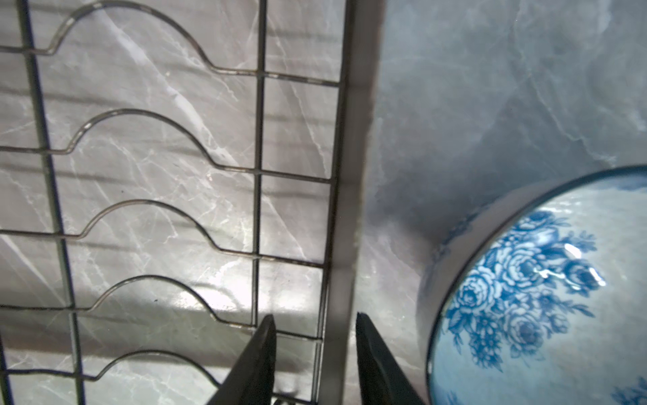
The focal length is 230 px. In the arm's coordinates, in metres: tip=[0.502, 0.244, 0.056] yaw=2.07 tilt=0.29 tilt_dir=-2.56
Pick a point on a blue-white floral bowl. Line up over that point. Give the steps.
Blue-white floral bowl: pixel (533, 294)
Going straight down, the gripper lands at: (314, 277)
Gap right in the picture ≈ 0.120 m
Gap up in the picture ≈ -0.006 m
Picture right, in the arm's axes = (cos(yaw), sin(yaw)) = (cos(2.07), sin(2.07)) = (-0.479, 0.878)
Picture up, in the arm's axes = (-sin(yaw), cos(yaw)) = (-0.878, -0.479)
Move = gap right · picture right + gap up · picture up = 0.120 · (-0.479, 0.878) + (-0.006) · (-0.878, -0.479) = (-0.052, 0.108) m
Target = tip + move = (0.502, 0.244) + (-0.052, 0.108) = (0.450, 0.352) m
Length of the move = √((-0.052)² + 0.108²) = 0.120 m
Lined up already (within 0.02 m)? 0.120 ≥ 0.02, so no
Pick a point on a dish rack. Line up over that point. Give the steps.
Dish rack: pixel (362, 20)
Going straight down, the gripper lands at: (314, 277)
Gap right in the picture ≈ 0.023 m
Gap up in the picture ≈ 0.124 m
Picture right, in the arm's axes = (cos(yaw), sin(yaw)) = (cos(2.07), sin(2.07)) = (-0.479, 0.878)
Picture up, in the arm's axes = (-sin(yaw), cos(yaw)) = (-0.878, -0.479)
Move = gap right · picture right + gap up · picture up = 0.023 · (-0.479, 0.878) + 0.124 · (-0.878, -0.479) = (-0.120, -0.039) m
Target = tip + move = (0.502, 0.244) + (-0.120, -0.039) = (0.382, 0.205) m
Length of the move = √((-0.120)² + (-0.039)²) = 0.126 m
Lined up already (within 0.02 m)? 0.126 ≥ 0.02, so no
